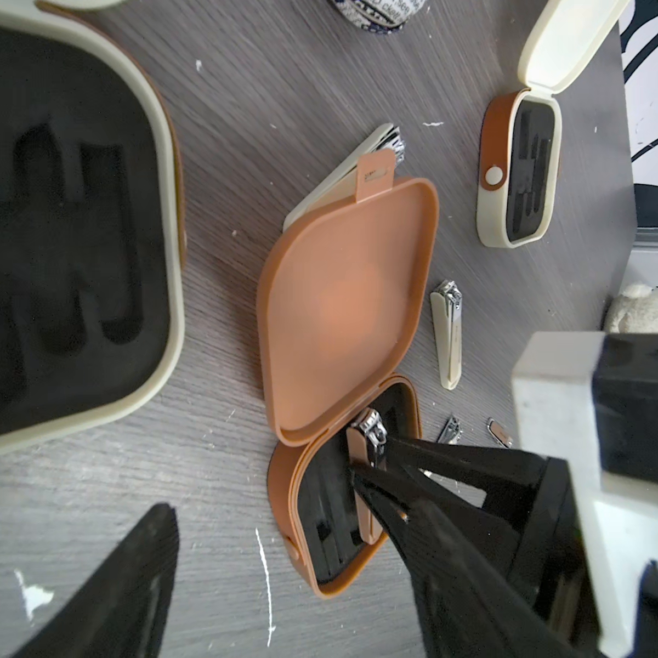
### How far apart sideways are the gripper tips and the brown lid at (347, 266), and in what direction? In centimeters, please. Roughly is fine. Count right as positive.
3

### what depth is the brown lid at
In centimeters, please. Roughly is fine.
16

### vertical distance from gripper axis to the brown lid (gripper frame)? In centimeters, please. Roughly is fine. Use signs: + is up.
4

